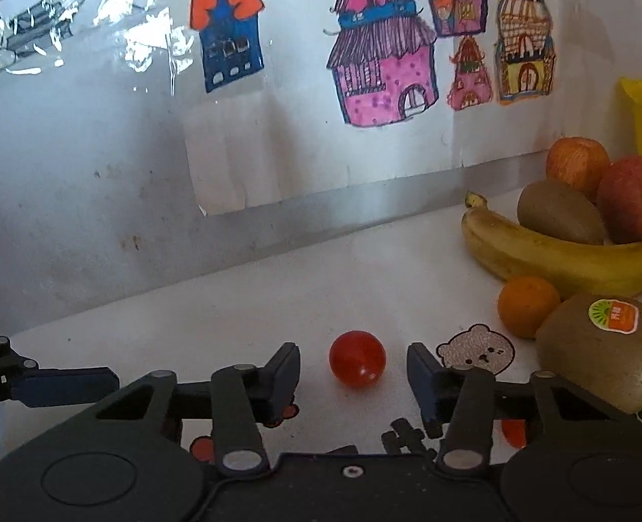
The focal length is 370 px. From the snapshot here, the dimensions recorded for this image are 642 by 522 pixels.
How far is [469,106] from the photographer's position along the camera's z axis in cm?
25.8

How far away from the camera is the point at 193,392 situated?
0.087 m

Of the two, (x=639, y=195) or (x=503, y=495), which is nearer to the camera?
(x=503, y=495)

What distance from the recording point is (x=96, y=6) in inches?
5.96

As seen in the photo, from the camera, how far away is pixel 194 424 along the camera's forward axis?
0.154 meters

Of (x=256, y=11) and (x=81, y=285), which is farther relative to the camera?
(x=81, y=285)

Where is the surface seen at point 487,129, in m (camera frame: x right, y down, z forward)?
(0.134, -0.108, 0.274)

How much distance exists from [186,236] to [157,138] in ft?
0.227

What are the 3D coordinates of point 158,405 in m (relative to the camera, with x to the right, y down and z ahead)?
(-0.036, 0.032, 0.074)

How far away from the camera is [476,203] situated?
10.49 inches

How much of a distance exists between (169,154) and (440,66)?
0.637 ft

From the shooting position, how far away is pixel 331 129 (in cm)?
23.4

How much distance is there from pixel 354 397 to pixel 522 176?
0.270 metres

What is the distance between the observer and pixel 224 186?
0.709 ft

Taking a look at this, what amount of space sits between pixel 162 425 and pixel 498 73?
0.316m

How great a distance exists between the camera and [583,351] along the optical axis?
0.114 metres

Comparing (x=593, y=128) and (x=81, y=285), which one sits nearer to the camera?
(x=81, y=285)

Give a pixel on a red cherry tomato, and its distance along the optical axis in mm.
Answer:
(357, 357), 159 mm
